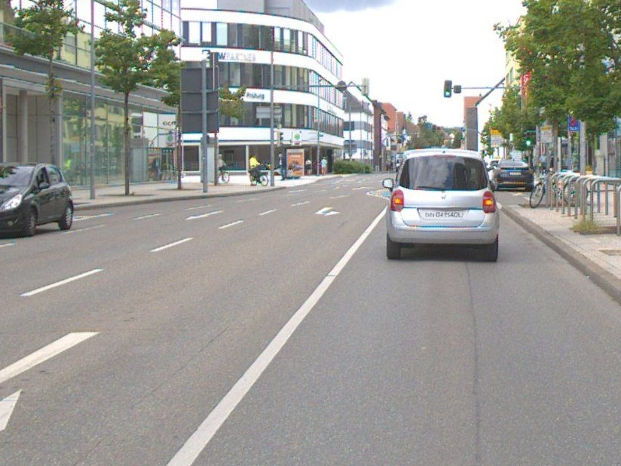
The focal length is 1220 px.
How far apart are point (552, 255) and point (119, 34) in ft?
110

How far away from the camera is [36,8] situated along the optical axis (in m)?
40.2

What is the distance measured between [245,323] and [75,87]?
4070 centimetres

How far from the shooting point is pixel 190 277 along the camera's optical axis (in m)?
16.0

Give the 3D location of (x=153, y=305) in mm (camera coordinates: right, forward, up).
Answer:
(-1605, 12929, -709)

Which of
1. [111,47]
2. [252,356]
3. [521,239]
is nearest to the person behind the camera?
[252,356]

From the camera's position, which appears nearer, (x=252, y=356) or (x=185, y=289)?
(x=252, y=356)

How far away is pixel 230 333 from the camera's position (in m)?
10.7

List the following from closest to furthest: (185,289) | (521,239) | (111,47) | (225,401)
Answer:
(225,401)
(185,289)
(521,239)
(111,47)

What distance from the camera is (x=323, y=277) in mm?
15612

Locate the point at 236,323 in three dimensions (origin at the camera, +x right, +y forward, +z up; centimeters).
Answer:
(-67, 1143, -79)

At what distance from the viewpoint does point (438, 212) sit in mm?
16942

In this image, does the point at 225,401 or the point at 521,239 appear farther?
the point at 521,239

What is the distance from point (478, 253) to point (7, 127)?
3317 centimetres

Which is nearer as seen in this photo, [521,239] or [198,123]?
[521,239]

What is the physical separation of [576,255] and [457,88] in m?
58.9

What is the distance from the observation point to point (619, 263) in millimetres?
15969

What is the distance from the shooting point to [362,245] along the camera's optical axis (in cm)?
2108

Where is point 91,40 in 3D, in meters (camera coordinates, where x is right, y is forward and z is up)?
(-7.92, 45.12, 6.71)

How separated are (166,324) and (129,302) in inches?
77.5

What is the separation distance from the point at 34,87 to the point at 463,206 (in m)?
36.5

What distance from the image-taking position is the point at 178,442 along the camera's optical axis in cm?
669

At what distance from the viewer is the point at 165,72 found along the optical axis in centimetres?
4960
